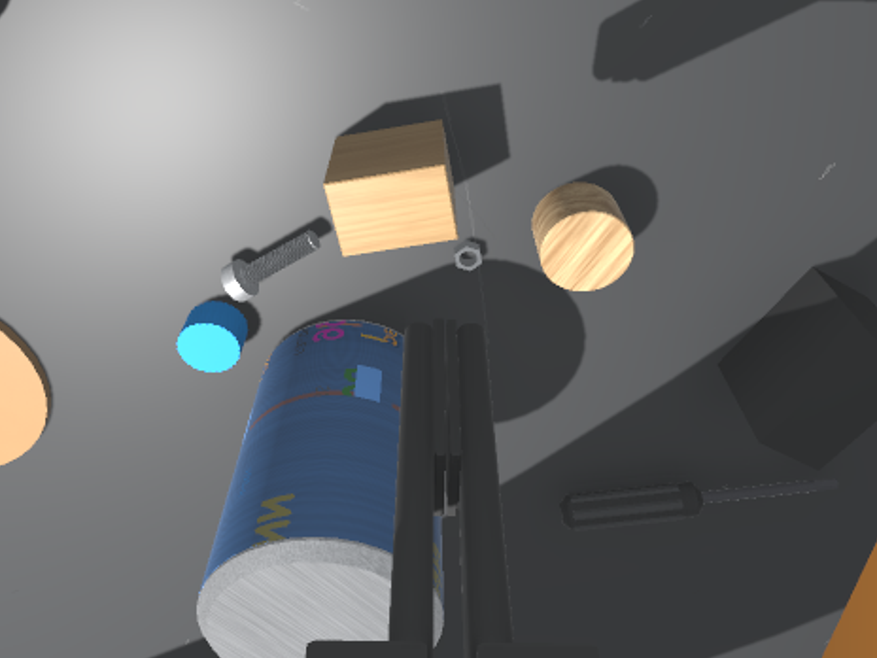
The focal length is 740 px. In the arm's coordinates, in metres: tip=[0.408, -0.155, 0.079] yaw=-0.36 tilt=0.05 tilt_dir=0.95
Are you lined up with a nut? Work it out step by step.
Nut: at (467, 261)
Spot straight below the gripper: (438, 207)
Error right in the image ≈ 0.013 m
Error up in the image ≈ -0.042 m
Image right, in the arm's axes = (cos(yaw), sin(yaw)) = (cos(-0.36), sin(-0.36)) = (0.936, -0.352)
Image up, in the arm's axes = (-sin(yaw), cos(yaw)) = (0.352, 0.936)
Move = error right × image right + error up × image up = 0.013 × (0.936, -0.352) + (-0.042) × (0.352, 0.936) = (-0.003, -0.044) m
New position = tip + move = (0.408, -0.155) + (-0.003, -0.044) = (0.405, -0.199) m
Distance to move = √((-0.003)² + (-0.044)²) = 0.044 m
Lined up (within 0.02 m)? 0.044 ≥ 0.02, so no
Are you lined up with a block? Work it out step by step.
Block: at (392, 188)
Spot straight below the gripper: (438, 207)
Error right in the image ≈ -0.014 m
Error up in the image ≈ 0.006 m
Image right, in the arm's axes = (cos(yaw), sin(yaw)) = (cos(-0.36), sin(-0.36)) = (0.936, -0.352)
Image up, in the arm's axes = (-sin(yaw), cos(yaw)) = (0.352, 0.936)
Move = error right × image right + error up × image up = -0.014 × (0.936, -0.352) + 0.006 × (0.352, 0.936) = (-0.011, 0.011) m
New position = tip + move = (0.408, -0.155) + (-0.011, 0.011) = (0.397, -0.144) m
Distance to move = √((-0.011)² + 0.011²) = 0.016 m
Lined up (within 0.02 m)? 0.016 < 0.02, so yes
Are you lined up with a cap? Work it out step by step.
Cap: at (212, 337)
Spot straight below the gripper: (438, 207)
Error right in the image ≈ -0.085 m
Error up in the image ≈ -0.070 m
Image right, in the arm's axes = (cos(yaw), sin(yaw)) = (cos(-0.36), sin(-0.36)) = (0.936, -0.352)
Image up, in the arm's axes = (-sin(yaw), cos(yaw)) = (0.352, 0.936)
Move = error right × image right + error up × image up = -0.085 × (0.936, -0.352) + (-0.070) × (0.352, 0.936) = (-0.104, -0.036) m
New position = tip + move = (0.408, -0.155) + (-0.104, -0.036) = (0.304, -0.191) m
Distance to move = √((-0.104)² + (-0.036)²) = 0.110 m
Lined up (within 0.02 m)? 0.110 ≥ 0.02, so no
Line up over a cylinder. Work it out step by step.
Cylinder: at (581, 237)
Spot straight below the gripper: (438, 207)
Error right in the image ≈ 0.050 m
Error up in the image ≈ -0.019 m
Image right, in the arm's axes = (cos(yaw), sin(yaw)) = (cos(-0.36), sin(-0.36)) = (0.936, -0.352)
Image up, in the arm's axes = (-sin(yaw), cos(yaw)) = (0.352, 0.936)
Move = error right × image right + error up × image up = 0.050 × (0.936, -0.352) + (-0.019) × (0.352, 0.936) = (0.040, -0.035) m
New position = tip + move = (0.408, -0.155) + (0.040, -0.035) = (0.448, -0.190) m
Distance to move = √(0.040² + (-0.035)²) = 0.053 m
Lined up already (within 0.02 m)? 0.053 ≥ 0.02, so no
